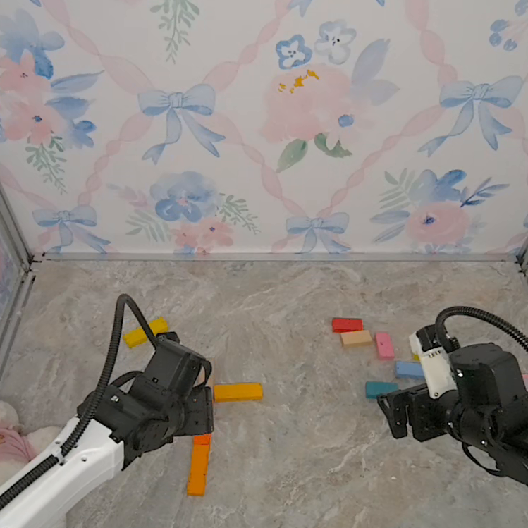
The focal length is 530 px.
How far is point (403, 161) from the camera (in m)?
1.066
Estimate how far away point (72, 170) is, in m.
1.086
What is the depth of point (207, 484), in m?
0.887
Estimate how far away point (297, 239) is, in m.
1.225
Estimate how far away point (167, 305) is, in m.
1.139
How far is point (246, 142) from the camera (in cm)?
104.3
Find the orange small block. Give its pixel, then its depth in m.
(198, 476), 0.896 m
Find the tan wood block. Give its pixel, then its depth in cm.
(351, 338), 107.1 cm
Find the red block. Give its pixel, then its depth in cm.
(340, 324), 110.9 cm
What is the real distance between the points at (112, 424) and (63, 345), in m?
0.566
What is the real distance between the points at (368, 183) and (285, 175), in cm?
17.8
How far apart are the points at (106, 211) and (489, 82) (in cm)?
80.1
